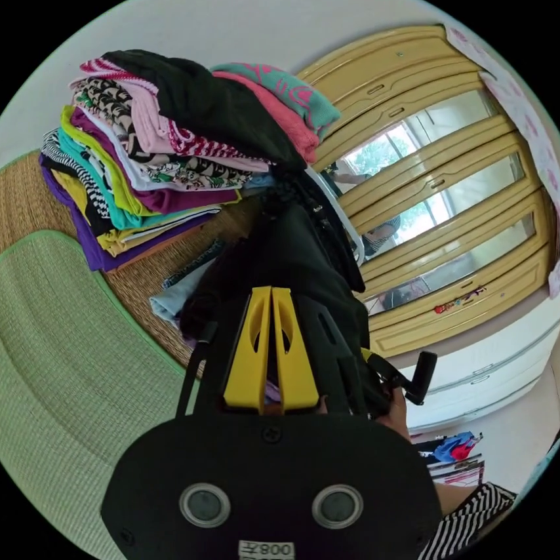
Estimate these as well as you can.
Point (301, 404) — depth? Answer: 0.058 metres
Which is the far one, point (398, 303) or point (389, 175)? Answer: point (398, 303)
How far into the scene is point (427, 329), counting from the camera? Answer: 1.029 metres
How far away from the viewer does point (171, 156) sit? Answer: 0.156 metres
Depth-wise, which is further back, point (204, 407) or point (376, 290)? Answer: point (376, 290)
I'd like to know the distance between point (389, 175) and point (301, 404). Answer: 1.012 metres
